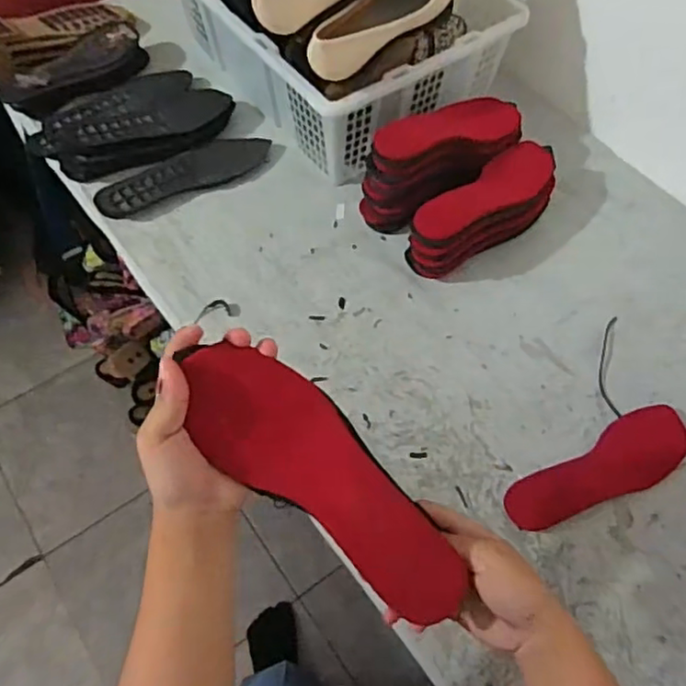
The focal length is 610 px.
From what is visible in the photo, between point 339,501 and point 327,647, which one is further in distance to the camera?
point 327,647

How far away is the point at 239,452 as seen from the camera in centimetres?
40.3

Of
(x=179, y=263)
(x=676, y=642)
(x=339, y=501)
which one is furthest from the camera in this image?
(x=179, y=263)

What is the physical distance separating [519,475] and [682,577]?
0.622 ft

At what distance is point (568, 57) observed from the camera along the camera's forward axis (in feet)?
2.90

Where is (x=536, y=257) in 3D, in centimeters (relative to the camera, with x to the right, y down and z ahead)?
(26.6, -11.8, 84.0)

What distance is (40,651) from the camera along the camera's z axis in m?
1.31

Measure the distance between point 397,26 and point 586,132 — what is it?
372mm

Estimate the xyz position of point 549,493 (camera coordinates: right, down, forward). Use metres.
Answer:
(0.222, 0.162, 0.653)

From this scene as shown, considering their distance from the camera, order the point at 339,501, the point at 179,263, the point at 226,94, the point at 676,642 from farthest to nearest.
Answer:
the point at 226,94
the point at 179,263
the point at 676,642
the point at 339,501

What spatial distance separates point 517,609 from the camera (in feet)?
1.31

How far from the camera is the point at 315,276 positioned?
0.81 m

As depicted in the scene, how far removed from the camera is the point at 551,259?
83.8cm

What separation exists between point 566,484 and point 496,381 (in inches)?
5.66

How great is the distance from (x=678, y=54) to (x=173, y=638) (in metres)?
0.92

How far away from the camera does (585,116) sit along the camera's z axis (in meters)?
0.93

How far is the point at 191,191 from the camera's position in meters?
0.88

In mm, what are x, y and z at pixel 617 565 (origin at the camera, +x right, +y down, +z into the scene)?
(281, 228, 618)

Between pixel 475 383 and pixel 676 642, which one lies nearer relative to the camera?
pixel 676 642

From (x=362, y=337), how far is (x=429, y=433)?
5.79 inches

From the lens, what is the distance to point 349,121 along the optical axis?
81.0 cm

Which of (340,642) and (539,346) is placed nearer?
(539,346)

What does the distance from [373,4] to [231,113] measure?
310 millimetres
